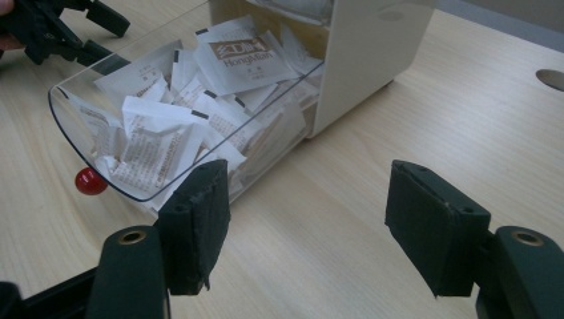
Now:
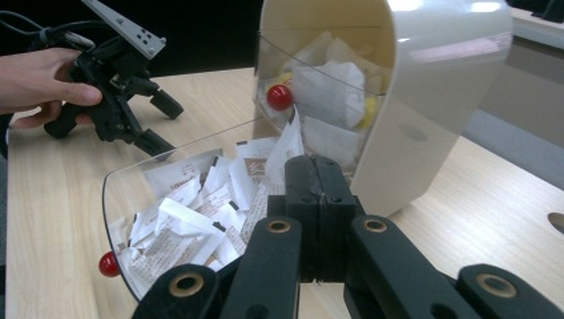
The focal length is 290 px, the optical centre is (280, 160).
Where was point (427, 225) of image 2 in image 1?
[417, 98]
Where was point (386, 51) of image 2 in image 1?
out of view
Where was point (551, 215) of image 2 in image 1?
[539, 73]
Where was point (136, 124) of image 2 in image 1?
[71, 34]
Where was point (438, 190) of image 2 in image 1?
[424, 66]
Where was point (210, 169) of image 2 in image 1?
[173, 66]
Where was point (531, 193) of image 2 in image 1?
[518, 55]
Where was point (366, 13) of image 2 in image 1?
out of view
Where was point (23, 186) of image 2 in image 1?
out of view
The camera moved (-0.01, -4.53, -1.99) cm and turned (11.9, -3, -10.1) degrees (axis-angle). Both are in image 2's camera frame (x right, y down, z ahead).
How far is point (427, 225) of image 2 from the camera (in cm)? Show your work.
In image 1: (417, 98)
Lens distortion: small
Corrected for the turn = (417, 98) rotated by (-11.9, 3, 10.1) degrees = (438, 184)
Parallax in y = 184 - 225 = -41 px
Pixels from centre = 184 - 160 = 24 px
Depth = (focal length · move down - pixels from centre · move ahead) / parallax = (290 · (-4.53) - 24 · (-1.99)) / (-41) = (-1313.7 - (-47.76)) / (-41) = -1265.94 / (-41) = 30.9 cm
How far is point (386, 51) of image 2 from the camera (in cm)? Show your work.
In image 1: out of view, so can't triangulate
Depth by eye ≈ 29.7 cm
